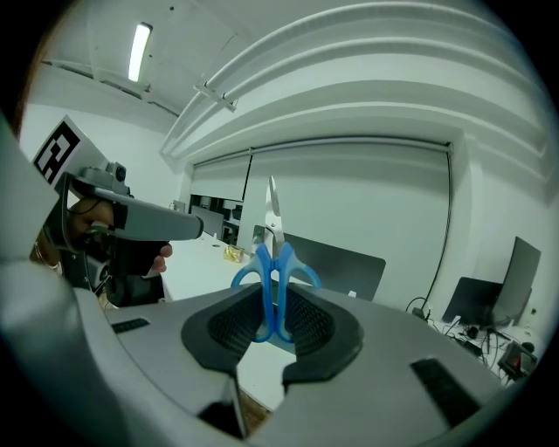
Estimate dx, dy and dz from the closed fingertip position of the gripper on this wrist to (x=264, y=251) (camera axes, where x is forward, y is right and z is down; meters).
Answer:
(0.005, -0.006, -0.027)

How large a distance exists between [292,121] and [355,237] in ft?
3.252

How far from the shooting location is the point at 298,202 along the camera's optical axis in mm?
1065

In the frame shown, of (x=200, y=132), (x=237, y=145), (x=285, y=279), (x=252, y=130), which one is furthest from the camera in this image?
(x=200, y=132)

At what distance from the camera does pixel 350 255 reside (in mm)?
587

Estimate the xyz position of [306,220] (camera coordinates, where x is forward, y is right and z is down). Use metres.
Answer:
(1.019, 0.214, -0.005)

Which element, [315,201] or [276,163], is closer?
[315,201]

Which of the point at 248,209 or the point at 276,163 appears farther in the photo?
the point at 248,209

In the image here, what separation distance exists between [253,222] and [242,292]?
1.265 m

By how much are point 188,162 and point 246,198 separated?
1.900 metres

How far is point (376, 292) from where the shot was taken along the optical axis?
694 millimetres

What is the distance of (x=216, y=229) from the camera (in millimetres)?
1223

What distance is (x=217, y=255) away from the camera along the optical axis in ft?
2.856

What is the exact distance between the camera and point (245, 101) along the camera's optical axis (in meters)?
1.091

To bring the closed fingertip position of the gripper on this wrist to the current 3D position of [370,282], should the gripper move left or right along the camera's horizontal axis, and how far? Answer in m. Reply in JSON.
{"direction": "right", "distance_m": 0.448}

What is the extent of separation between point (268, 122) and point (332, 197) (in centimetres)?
87.9

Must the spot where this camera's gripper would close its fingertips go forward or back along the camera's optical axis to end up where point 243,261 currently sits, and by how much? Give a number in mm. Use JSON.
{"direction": "forward", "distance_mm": 760}

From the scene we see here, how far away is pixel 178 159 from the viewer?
2459mm

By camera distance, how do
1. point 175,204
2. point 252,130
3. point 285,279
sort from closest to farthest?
point 285,279 → point 252,130 → point 175,204

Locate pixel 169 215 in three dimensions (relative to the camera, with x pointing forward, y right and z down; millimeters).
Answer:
(96, -96, -5)

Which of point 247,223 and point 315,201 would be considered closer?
point 315,201

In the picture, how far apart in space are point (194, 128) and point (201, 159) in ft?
2.260

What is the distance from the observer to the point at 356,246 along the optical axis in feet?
2.626

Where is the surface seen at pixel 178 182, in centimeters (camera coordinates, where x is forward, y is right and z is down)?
(230.3, -208.9, -81.7)

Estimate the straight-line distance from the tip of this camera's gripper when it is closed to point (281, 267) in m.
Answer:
0.017

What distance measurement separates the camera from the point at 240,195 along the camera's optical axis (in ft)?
4.825

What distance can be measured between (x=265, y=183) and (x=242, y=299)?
50.36 inches
